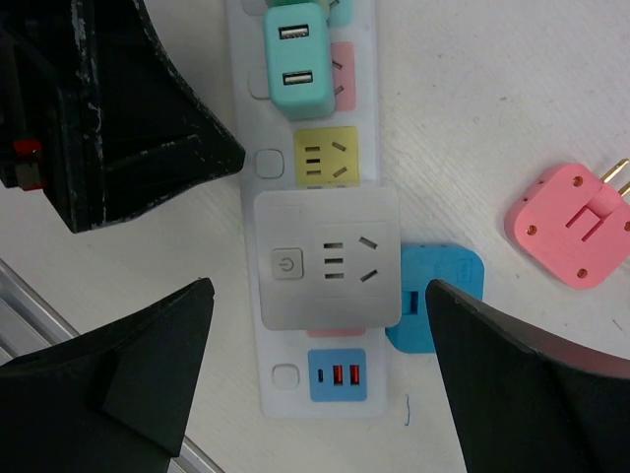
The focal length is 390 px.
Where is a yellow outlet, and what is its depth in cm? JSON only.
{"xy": [327, 152], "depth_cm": 20.7}
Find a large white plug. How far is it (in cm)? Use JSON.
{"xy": [327, 241], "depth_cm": 16.0}
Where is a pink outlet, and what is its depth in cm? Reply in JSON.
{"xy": [345, 76], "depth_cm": 20.2}
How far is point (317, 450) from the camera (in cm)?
27.5
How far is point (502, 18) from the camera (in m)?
0.215
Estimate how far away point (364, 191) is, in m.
0.155
